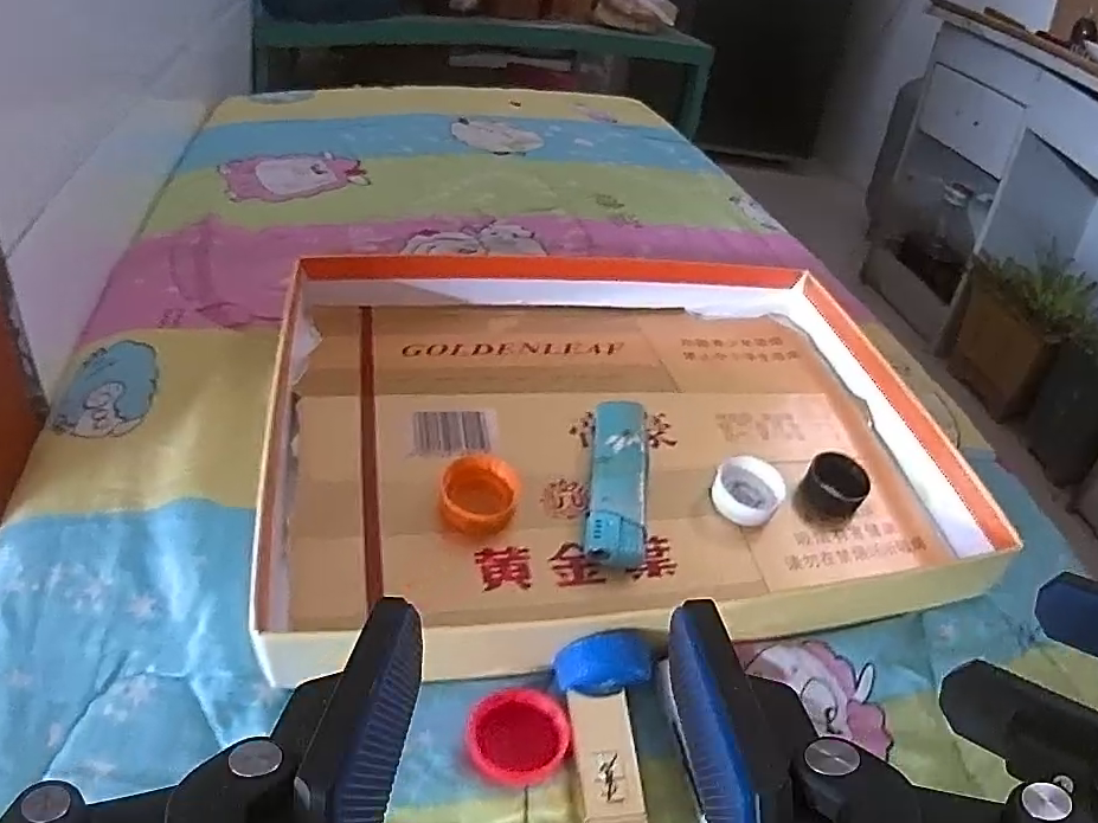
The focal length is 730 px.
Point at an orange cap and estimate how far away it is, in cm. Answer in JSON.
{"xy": [475, 484], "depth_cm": 28.5}
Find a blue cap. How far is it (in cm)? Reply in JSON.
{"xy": [607, 661], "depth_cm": 21.5}
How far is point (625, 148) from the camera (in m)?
0.666
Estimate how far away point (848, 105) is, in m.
2.321
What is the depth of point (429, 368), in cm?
34.2
